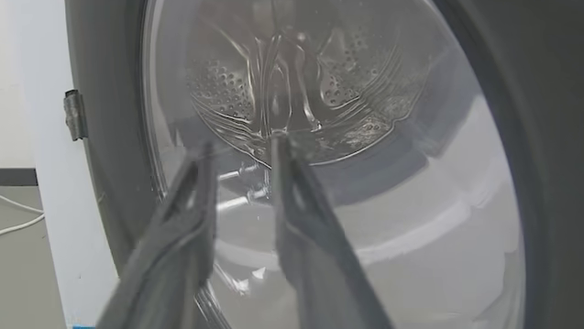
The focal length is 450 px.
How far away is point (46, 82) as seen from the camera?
0.410m

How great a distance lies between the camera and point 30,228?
3.170ft

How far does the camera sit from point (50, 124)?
432 millimetres

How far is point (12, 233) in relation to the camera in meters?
0.947

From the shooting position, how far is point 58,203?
0.480m

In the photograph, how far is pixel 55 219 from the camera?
48.8cm
